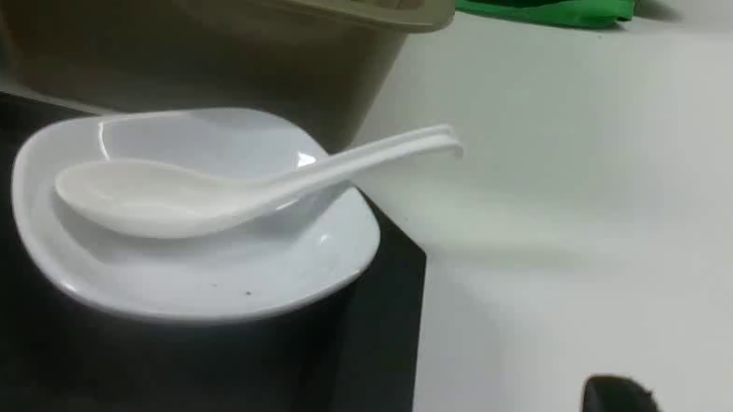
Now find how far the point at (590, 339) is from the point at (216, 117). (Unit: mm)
183 mm
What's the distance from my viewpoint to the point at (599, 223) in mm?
421 mm
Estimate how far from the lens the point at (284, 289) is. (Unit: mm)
308 mm
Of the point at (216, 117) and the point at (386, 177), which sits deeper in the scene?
the point at (386, 177)
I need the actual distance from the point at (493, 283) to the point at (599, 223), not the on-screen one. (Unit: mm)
86 mm
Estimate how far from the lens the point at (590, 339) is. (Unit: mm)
351 mm
